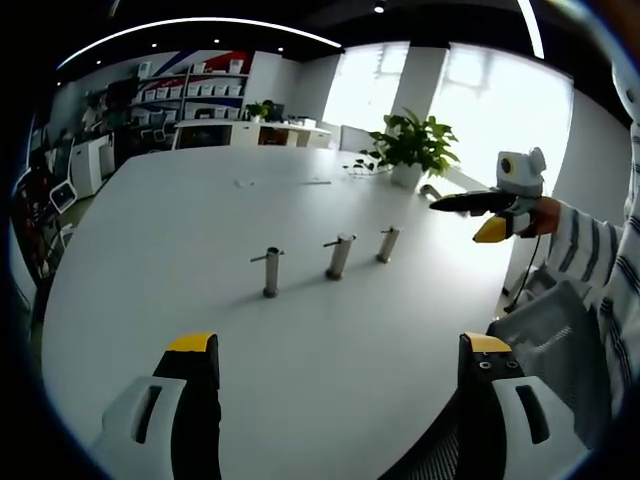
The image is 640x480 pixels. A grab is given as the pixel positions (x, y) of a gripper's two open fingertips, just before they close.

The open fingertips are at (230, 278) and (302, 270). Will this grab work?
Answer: Yes

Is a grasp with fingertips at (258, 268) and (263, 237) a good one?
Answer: No

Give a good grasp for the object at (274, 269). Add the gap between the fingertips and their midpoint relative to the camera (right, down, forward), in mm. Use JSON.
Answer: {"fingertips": [[241, 268], [294, 280]], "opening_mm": 62, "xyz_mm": [-73, 32, 221]}

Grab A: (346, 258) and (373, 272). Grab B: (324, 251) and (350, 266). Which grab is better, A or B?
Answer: B

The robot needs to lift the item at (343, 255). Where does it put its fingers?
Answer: [[327, 242], [346, 271]]

